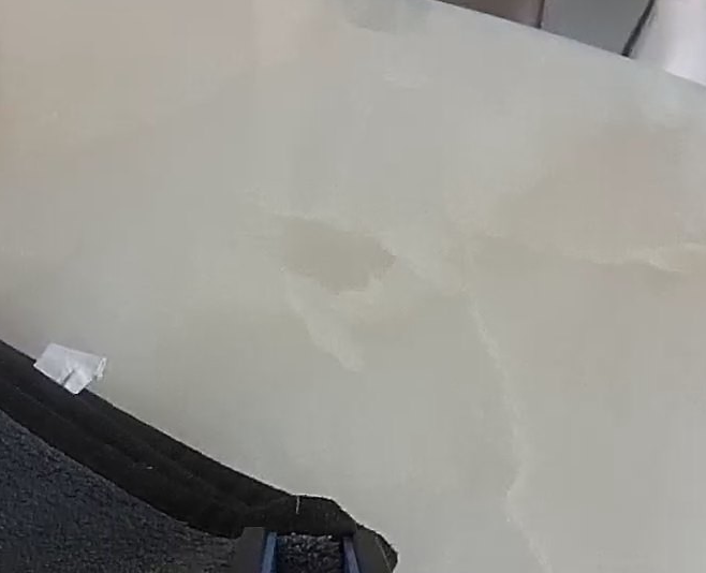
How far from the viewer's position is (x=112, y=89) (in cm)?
37.8

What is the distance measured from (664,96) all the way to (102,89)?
0.958ft

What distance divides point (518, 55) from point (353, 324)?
0.234 metres

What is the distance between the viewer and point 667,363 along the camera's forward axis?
10.18 inches

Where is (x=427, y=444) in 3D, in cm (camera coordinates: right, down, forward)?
(2.2, 4.5, 22.8)

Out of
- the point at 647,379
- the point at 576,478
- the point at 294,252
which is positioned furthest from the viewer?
the point at 294,252

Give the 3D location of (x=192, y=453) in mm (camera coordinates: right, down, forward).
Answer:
(-38, 39, 184)

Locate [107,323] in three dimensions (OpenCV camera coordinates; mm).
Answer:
(-81, 11, 258)

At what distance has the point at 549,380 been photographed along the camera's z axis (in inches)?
9.83

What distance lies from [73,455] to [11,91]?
10.38 inches

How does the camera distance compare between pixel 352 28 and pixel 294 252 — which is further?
pixel 352 28

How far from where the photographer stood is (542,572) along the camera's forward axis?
0.651 ft

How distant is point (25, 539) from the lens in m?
0.165

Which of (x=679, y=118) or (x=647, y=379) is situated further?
(x=679, y=118)

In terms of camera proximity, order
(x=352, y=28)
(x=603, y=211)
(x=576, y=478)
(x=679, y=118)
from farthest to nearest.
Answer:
(x=352, y=28) → (x=679, y=118) → (x=603, y=211) → (x=576, y=478)

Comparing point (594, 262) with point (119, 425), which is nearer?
point (119, 425)

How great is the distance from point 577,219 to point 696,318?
6.5 centimetres

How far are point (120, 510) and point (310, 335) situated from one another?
0.327ft

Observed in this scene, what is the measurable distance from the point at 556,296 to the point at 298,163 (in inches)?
4.74

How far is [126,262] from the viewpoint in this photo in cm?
28.1

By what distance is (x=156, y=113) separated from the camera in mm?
360

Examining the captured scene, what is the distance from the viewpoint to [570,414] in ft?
0.784

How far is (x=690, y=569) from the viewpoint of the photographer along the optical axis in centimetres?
19.9
